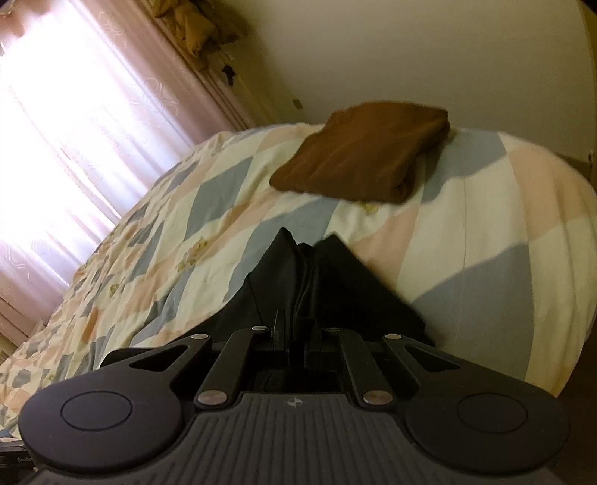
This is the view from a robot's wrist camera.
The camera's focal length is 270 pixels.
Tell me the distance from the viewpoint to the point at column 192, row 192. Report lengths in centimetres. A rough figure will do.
~60 centimetres
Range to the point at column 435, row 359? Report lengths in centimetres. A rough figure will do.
~7 centimetres
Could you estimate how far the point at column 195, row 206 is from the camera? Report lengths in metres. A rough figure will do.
~0.57 metres
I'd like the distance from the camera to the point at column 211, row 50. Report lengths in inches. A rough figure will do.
~54 inches
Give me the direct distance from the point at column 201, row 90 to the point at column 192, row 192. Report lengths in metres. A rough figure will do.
~1.43 metres
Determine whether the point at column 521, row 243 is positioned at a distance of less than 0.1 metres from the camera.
No
